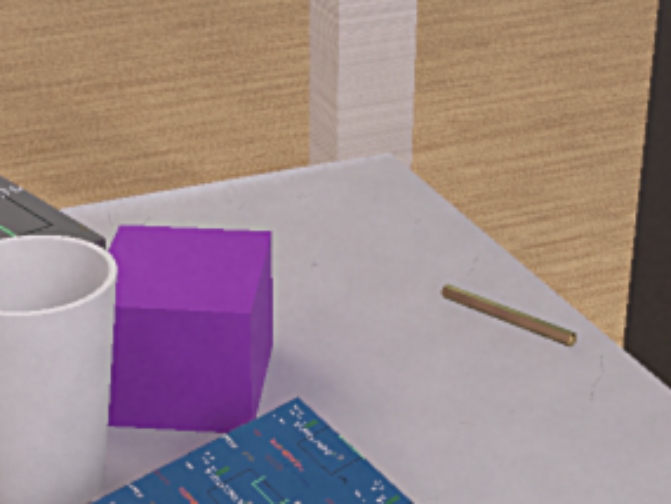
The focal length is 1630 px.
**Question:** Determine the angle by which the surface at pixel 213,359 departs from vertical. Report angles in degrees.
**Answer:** 0

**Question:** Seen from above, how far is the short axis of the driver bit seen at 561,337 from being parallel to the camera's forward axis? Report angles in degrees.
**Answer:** 40

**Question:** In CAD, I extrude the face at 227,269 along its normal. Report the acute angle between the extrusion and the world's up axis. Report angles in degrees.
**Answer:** 0

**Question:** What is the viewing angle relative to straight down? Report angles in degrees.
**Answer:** 63

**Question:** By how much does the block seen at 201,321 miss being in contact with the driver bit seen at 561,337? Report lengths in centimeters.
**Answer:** 10.3

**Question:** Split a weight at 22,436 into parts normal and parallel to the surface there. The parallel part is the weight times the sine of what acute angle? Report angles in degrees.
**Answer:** 84

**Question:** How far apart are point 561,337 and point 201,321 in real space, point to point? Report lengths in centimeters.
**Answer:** 20.5

